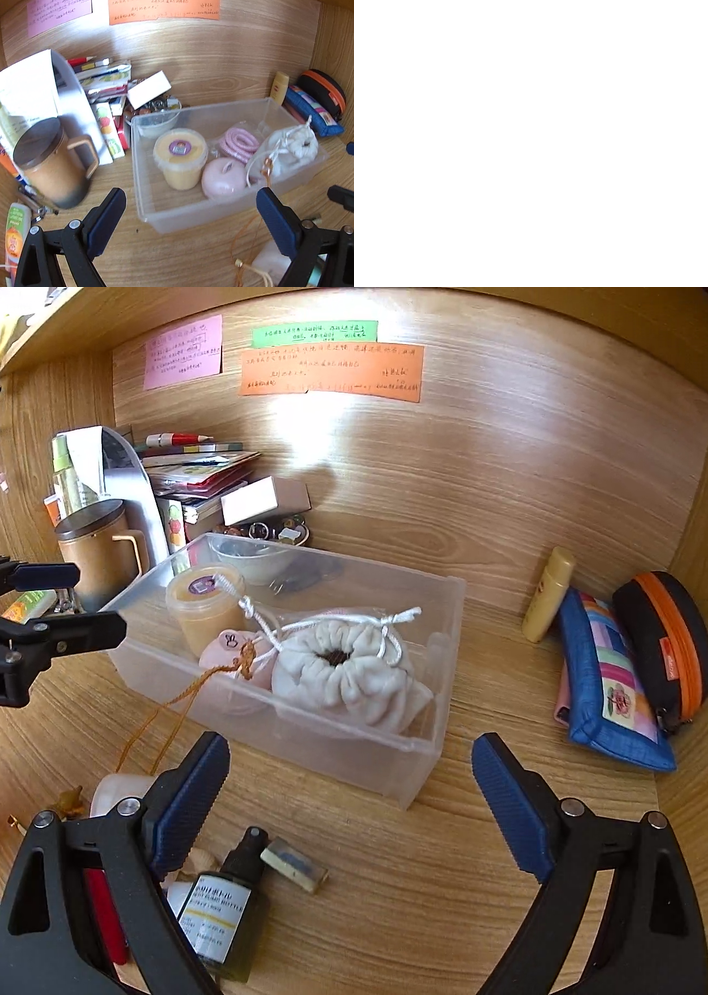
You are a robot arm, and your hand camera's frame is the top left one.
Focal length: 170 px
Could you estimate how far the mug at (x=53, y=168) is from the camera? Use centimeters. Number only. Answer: 16.0
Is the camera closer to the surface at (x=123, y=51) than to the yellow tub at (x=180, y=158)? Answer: No
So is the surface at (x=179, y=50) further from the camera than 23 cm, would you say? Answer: Yes
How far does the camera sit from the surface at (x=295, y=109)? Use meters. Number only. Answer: 0.335
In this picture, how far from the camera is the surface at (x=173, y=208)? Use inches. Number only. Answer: 8.4
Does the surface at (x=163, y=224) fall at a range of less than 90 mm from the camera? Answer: No
